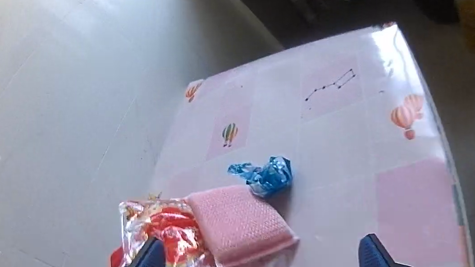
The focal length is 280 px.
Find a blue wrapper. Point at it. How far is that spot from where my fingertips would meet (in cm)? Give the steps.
Where the fingertips would meet: at (265, 243), depth ≈ 12.9 cm
Blue wrapper: at (265, 180), depth ≈ 32.1 cm
Ahead = object depth - fingertip depth = 32.1 - 12.9 = 19.2 cm
Right of the fingertips ≈ 0.2 cm
Down from the fingertips ≈ -2.1 cm
Distance = sqrt(ahead^2 + right^2 + down^2) = sqrt(19.2^2 + 0.2^2 + (-2.1)^2) = 19.3 cm
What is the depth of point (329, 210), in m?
0.28
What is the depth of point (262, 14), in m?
1.14
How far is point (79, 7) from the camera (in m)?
0.54
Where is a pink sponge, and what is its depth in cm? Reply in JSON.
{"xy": [240, 227], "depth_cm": 28.3}
